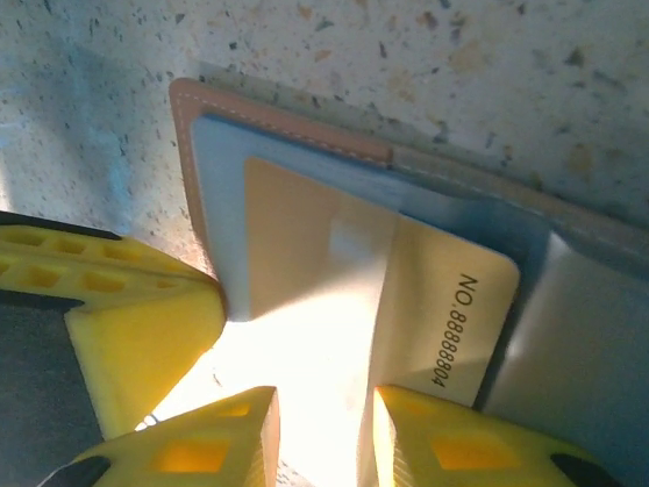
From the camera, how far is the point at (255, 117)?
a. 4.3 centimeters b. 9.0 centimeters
b
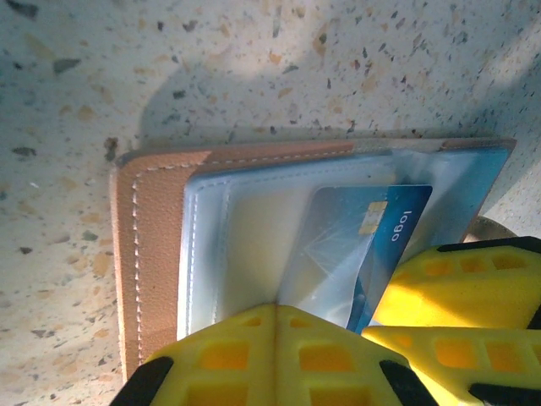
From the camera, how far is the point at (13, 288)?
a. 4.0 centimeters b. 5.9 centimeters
b
